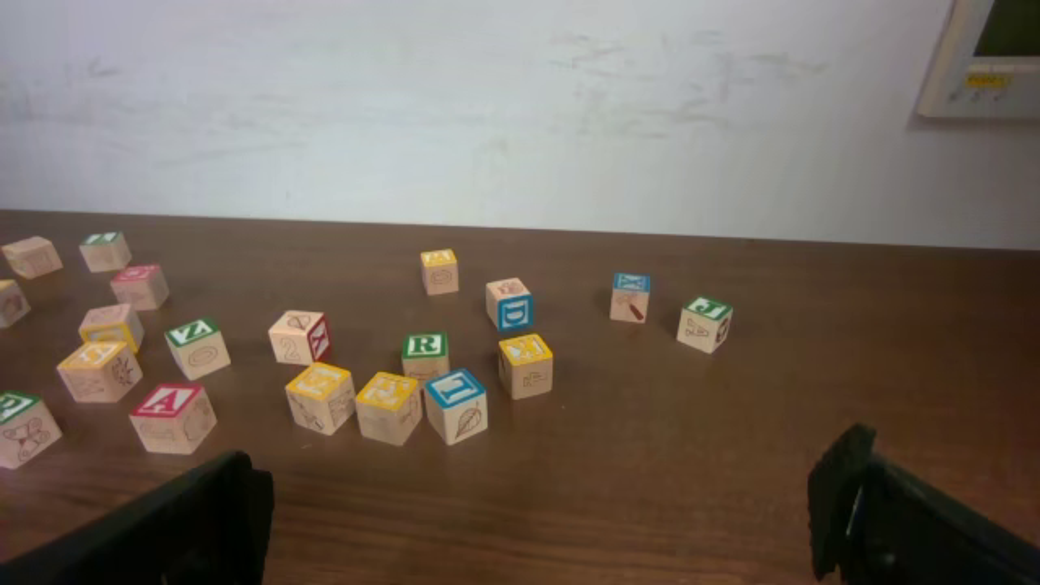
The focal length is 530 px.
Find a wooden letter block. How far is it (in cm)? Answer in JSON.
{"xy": [30, 431], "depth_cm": 32.4}
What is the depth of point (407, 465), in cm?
32.0
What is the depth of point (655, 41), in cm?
53.8
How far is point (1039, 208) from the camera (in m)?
0.584
